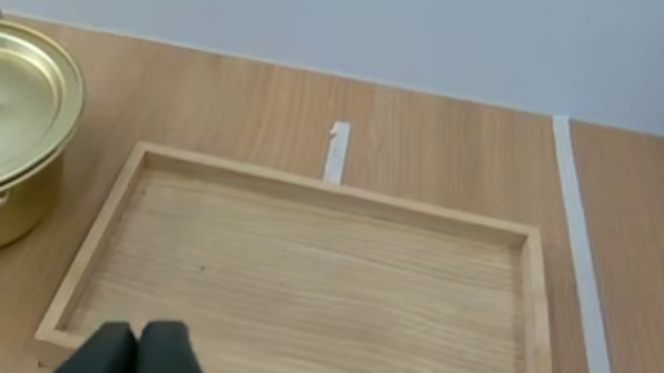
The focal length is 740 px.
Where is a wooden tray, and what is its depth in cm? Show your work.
Position in the image: (366, 318)
Endpoints: (82, 243), (551, 366)
Span in the image = sqrt((551 - 82)^2 + (366 - 243)^2) = 485 px
Real span ≈ 26.1 cm
Depth = focal length * real span / span in the image = 740 * 26.1 / 485 = 39.8 cm
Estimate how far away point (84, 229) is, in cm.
46.1
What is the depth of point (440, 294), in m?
0.428
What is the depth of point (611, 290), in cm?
44.8
